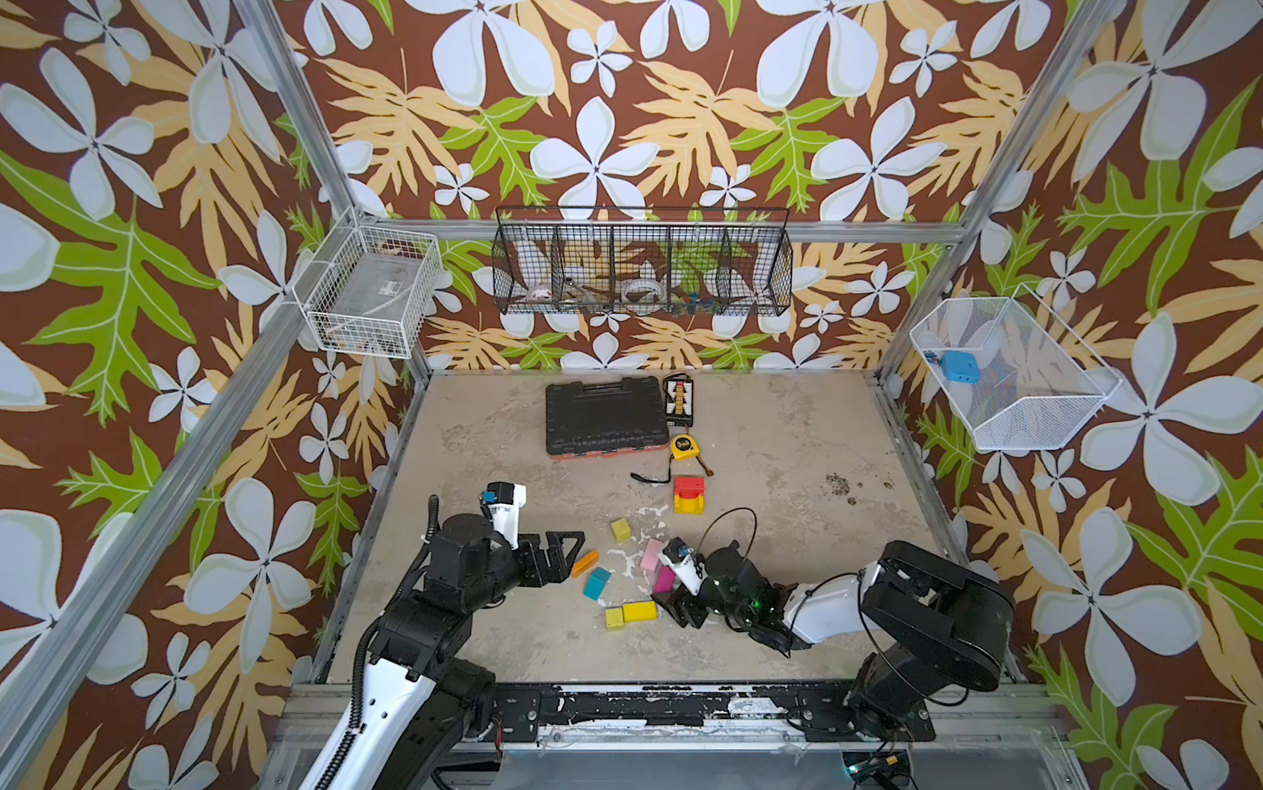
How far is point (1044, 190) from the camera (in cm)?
78.9
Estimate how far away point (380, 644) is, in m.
0.503
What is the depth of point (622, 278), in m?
1.012
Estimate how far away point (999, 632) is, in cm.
45.9
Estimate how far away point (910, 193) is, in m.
0.910
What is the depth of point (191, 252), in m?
0.591
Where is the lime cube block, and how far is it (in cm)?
(620, 528), 93.5 cm
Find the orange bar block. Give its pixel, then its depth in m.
(590, 561), 0.895 m
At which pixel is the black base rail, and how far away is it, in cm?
(571, 712), 76.2 cm
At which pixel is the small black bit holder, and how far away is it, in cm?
(679, 393), 116.1 cm
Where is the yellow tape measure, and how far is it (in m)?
(684, 446), 1.049 m
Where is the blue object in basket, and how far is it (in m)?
(959, 365), 0.877 m
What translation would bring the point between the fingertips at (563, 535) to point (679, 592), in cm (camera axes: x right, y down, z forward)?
18.4, 10.5, 4.8
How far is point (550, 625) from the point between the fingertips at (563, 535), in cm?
21.8
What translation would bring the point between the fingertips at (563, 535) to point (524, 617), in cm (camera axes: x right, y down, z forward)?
-8.4, 17.3, 11.3
